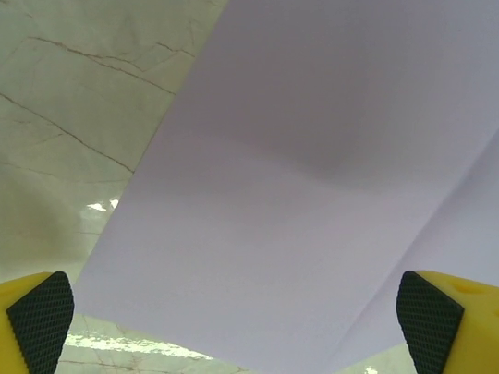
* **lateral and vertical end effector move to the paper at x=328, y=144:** right by 3 centimetres, up by 3 centimetres
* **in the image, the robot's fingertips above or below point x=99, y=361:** above
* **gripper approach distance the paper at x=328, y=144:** 3 centimetres
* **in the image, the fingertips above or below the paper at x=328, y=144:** below
